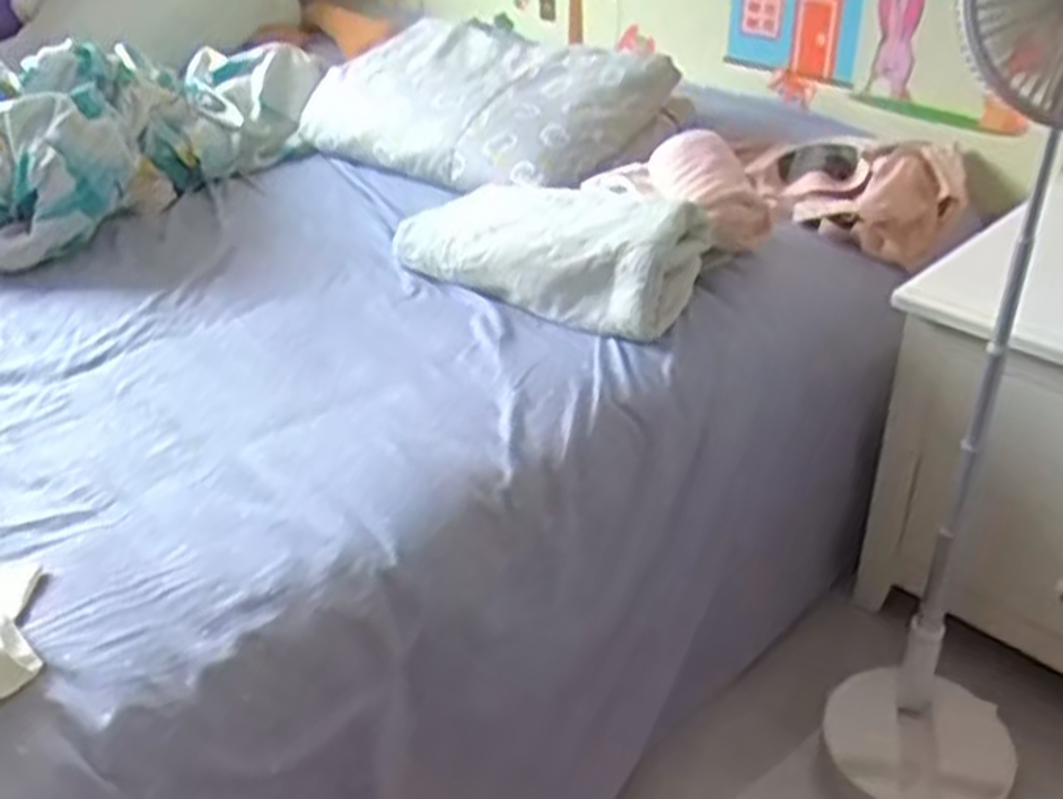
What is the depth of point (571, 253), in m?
1.145
